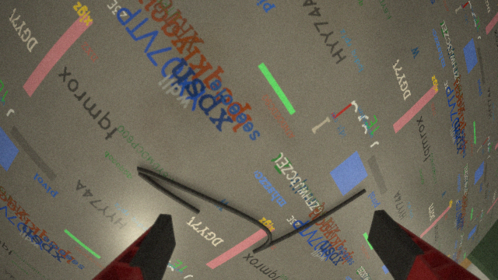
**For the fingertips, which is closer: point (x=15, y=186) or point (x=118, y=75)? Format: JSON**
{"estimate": "point (x=118, y=75)"}

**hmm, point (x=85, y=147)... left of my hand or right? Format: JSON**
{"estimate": "left"}

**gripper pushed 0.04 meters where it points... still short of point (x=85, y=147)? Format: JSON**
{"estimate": false}

